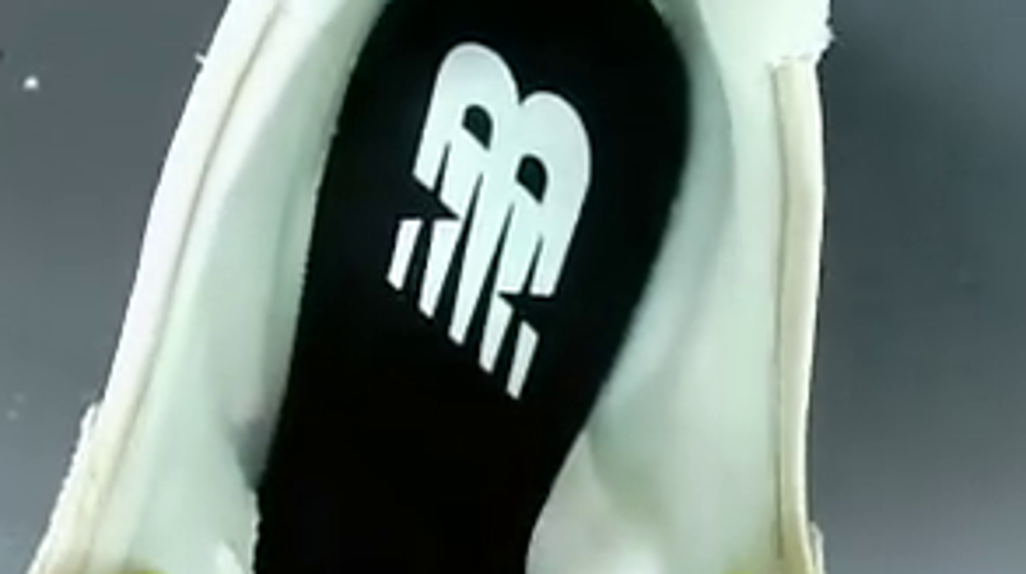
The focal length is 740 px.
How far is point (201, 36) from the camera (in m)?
0.155
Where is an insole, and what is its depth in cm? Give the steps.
Position in the image: (502, 169)
Edges: (302, 304), (602, 390)
Apparent span = sqrt((602 - 302)^2 + (390 - 304)^2) = 312 px
Real span ≈ 5.6 cm
Distance = focal length * real span / apparent span = 740 * 5.6 / 312 = 13.3 cm
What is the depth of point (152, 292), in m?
0.091
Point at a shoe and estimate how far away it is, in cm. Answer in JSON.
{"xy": [534, 386], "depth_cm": 13.3}
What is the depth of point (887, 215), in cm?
15.8
